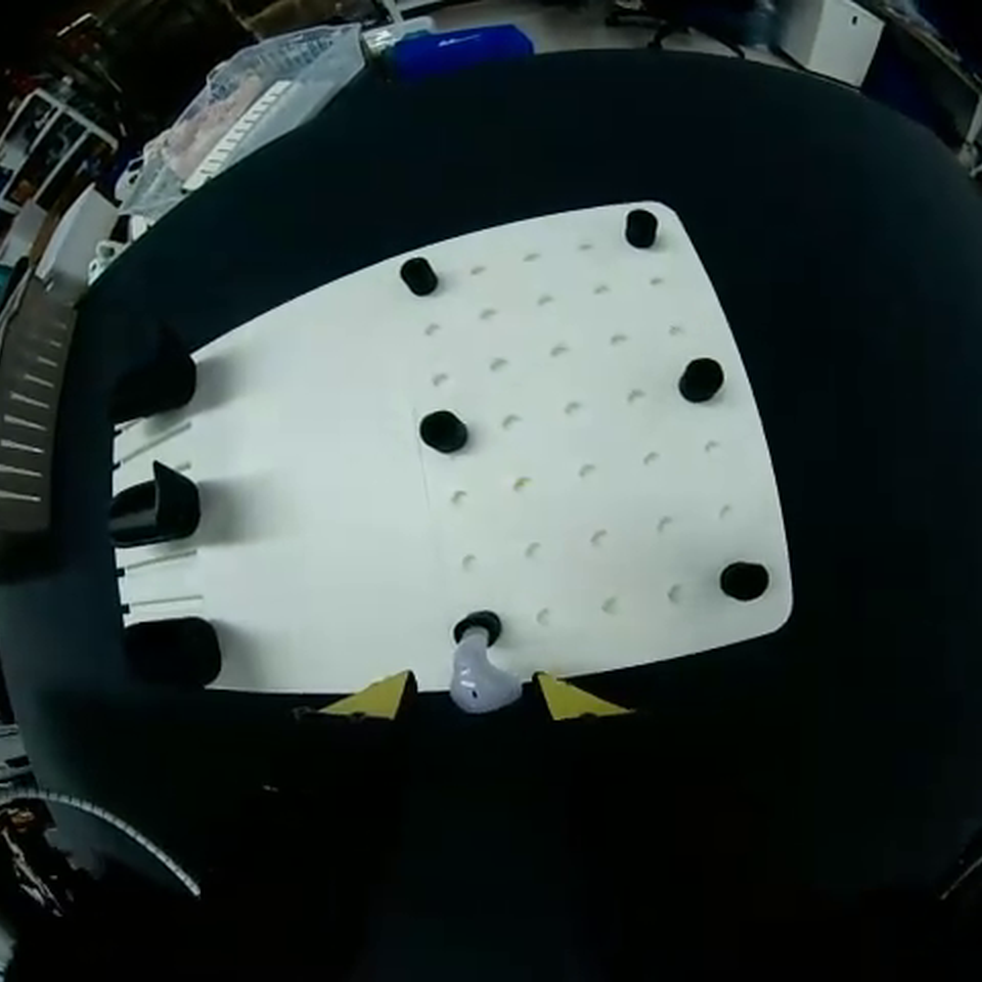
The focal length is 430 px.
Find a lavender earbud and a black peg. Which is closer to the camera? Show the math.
Lavender earbud: pixel (481, 678), depth ≈ 9.7 cm
Black peg: pixel (485, 622), depth ≈ 12.0 cm
Comparison: 9.7 < 12.0
Closer: lavender earbud
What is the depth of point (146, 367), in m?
0.14
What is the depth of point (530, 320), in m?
0.13
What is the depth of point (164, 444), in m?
0.17
